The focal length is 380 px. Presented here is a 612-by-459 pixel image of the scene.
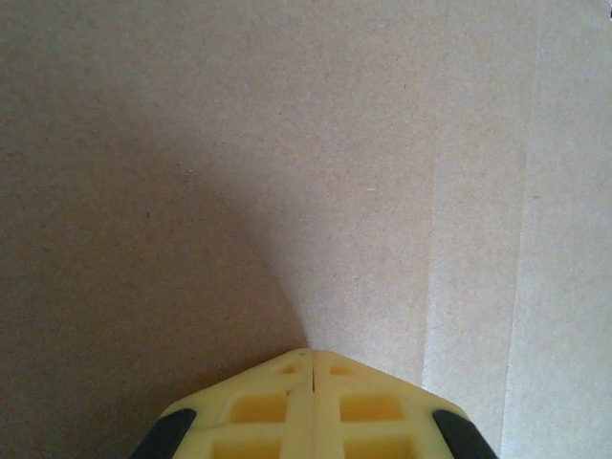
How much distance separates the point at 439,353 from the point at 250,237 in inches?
3.24

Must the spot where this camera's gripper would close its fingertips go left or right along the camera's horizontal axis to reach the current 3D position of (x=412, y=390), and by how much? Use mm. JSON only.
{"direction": "right", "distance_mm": 19}

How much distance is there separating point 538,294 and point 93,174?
17.1 centimetres

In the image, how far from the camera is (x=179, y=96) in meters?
0.074

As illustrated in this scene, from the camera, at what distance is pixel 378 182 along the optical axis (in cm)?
10.4

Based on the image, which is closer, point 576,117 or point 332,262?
point 332,262

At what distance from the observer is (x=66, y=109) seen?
6.4cm

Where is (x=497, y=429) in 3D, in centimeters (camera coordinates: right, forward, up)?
(8.0, 15.5, -8.2)

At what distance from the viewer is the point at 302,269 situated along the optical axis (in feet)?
0.309

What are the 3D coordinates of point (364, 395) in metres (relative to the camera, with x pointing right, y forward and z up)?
(0.012, 0.072, -0.031)

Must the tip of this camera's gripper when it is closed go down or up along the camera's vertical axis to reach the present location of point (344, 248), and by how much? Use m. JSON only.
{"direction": "up", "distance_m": 0.030}

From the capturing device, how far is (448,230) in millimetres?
122

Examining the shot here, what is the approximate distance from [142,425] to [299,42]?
0.090 metres

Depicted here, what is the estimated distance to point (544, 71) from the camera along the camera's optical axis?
14.2 cm

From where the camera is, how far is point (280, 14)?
83mm

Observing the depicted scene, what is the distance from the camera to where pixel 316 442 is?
5.6cm

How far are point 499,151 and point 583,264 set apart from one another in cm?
9.3

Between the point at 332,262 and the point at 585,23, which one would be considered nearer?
the point at 332,262

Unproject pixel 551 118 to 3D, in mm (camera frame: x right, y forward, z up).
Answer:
(98, 149, 45)

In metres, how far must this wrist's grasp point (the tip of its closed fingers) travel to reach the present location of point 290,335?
0.010

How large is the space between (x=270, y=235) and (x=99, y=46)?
4.9cm

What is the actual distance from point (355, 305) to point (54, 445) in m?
0.072

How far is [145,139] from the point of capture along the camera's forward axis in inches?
2.81

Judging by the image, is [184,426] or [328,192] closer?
[184,426]

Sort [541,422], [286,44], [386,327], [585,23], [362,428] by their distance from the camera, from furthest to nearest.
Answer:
[541,422] → [585,23] → [386,327] → [286,44] → [362,428]

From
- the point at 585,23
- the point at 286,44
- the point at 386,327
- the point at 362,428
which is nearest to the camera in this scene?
the point at 362,428

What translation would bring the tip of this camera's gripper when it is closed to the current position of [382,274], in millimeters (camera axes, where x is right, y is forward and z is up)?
(21, 15, 22)
